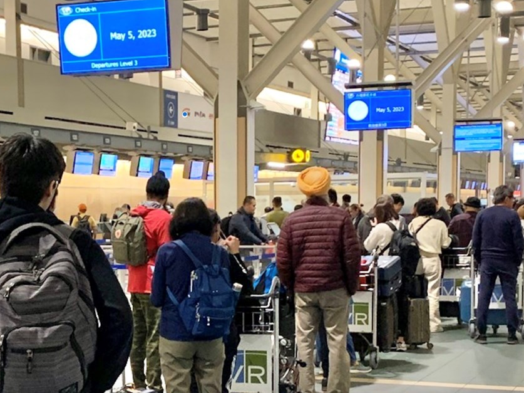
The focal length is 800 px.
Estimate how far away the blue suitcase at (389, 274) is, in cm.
760.5
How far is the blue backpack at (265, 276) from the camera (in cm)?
595.7
